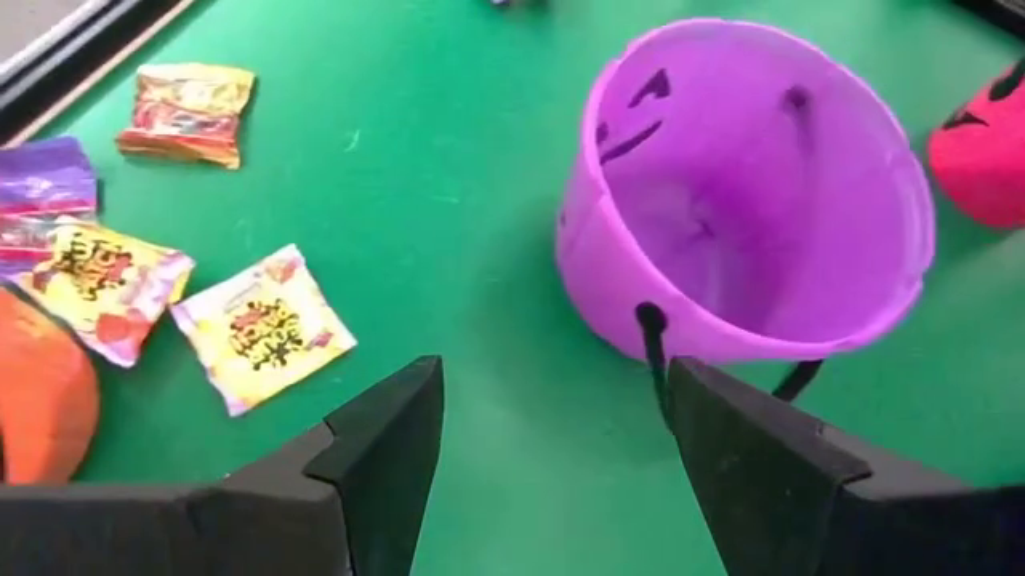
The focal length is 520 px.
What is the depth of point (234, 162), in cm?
34.2
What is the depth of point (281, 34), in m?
0.38
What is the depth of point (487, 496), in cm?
30.5
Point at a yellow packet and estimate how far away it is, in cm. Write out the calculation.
Position in the image: (261, 325)
Opposite edges: (233, 276), (295, 383)
Size in the image = sqrt((295 - 233)**2 + (383 - 276)**2) = 124 px
Real size ~ 7.5 cm
Depth = focal length * real size / size in the image = 520 * 7.5 / 124 = 31.5 cm
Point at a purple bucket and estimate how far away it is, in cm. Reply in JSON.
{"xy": [745, 183], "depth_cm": 34.3}
